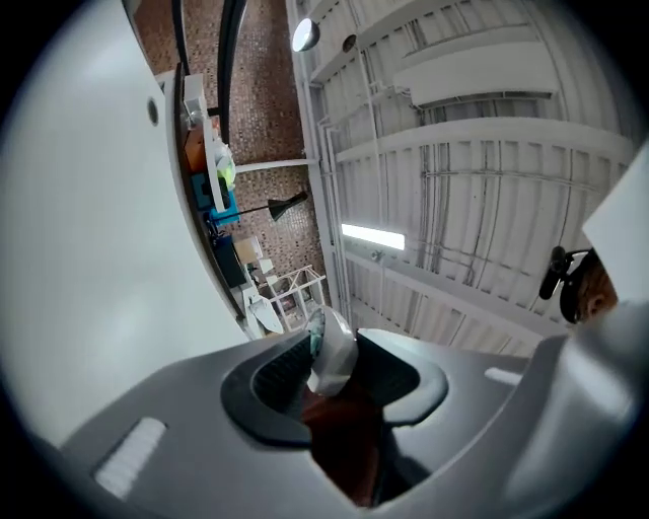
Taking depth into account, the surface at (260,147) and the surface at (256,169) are 0.45 meters apart.
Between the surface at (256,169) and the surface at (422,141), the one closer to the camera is the surface at (422,141).
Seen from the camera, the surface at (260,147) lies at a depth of 2.28 meters.
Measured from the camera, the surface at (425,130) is 1.21 meters away.
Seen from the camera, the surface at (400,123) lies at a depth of 1.57 meters.
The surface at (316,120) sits 2.49 meters from the camera.
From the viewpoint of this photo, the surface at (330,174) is 2.68 meters away.
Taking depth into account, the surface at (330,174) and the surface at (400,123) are 1.47 meters apart.
